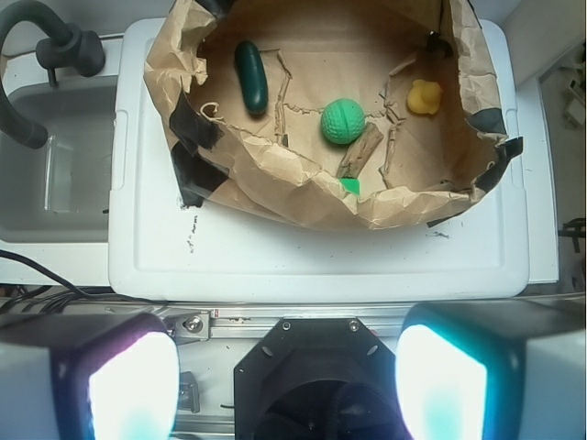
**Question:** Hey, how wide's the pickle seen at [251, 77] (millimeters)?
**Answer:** 25 millimeters

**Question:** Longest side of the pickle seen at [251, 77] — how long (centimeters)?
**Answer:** 7.5 centimeters

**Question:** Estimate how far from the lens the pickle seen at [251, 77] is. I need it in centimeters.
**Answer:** 27.9 centimeters

